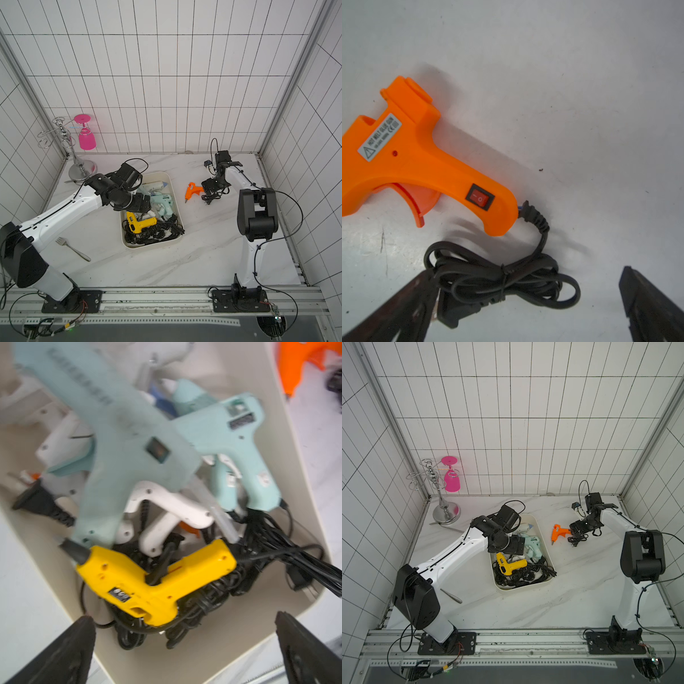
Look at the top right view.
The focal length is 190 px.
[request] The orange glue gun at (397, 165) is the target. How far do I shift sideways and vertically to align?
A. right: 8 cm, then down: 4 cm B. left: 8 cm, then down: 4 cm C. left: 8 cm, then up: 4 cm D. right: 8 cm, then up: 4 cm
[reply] C. left: 8 cm, then up: 4 cm
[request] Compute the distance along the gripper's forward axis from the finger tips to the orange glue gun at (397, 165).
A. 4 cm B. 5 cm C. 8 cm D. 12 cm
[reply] A. 4 cm
